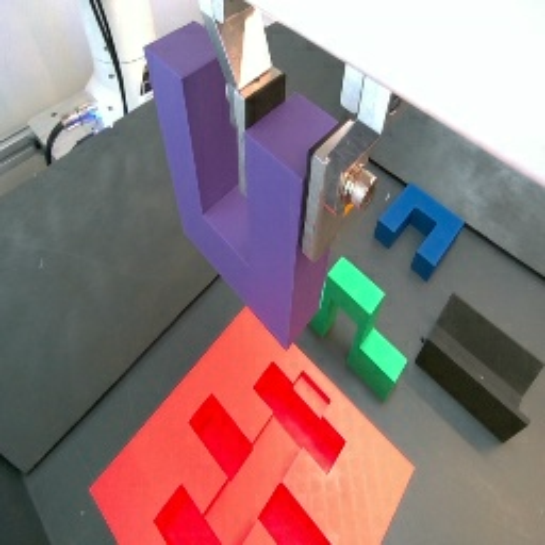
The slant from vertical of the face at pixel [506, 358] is 39°.
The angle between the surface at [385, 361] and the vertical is 89°.
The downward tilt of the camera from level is 51°.
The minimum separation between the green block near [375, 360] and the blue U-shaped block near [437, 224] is 0.139m.
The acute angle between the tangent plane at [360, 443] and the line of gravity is 89°.
